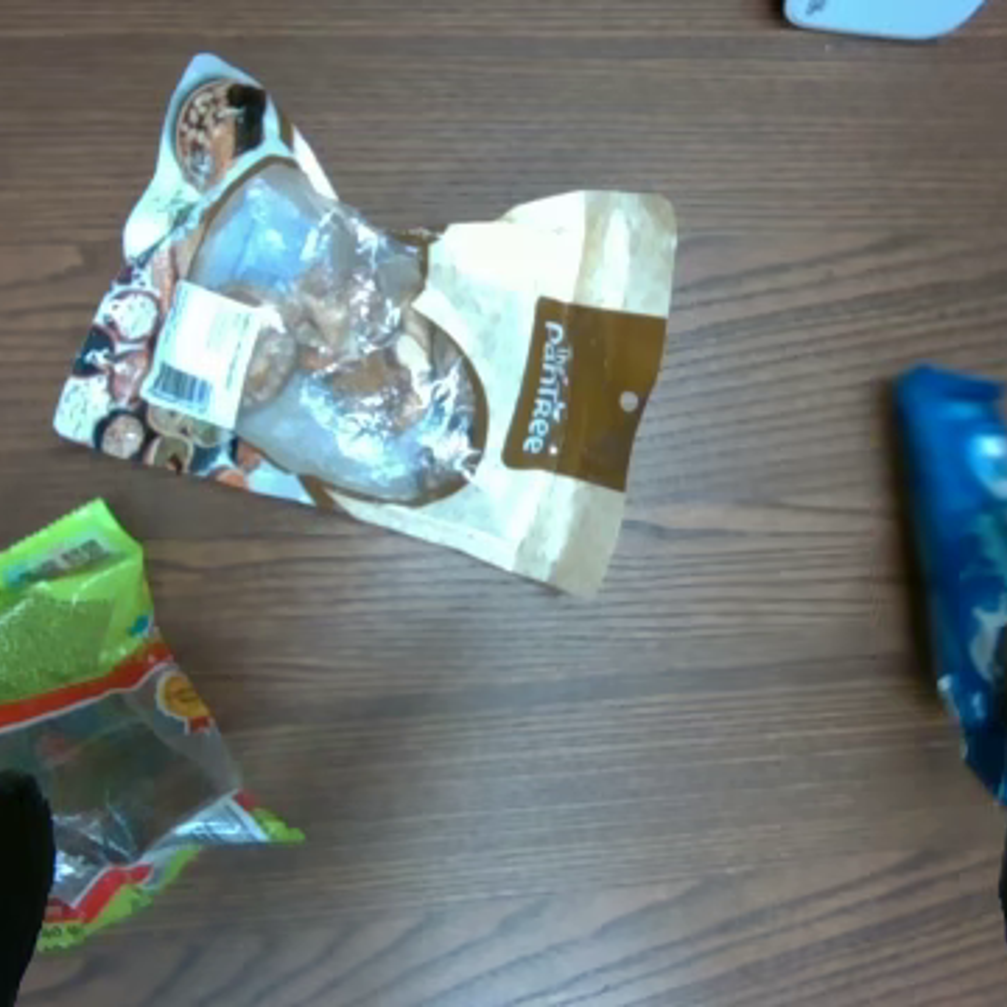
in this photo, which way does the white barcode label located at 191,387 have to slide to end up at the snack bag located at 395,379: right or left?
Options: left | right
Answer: right
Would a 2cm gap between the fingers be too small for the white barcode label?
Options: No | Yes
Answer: Yes
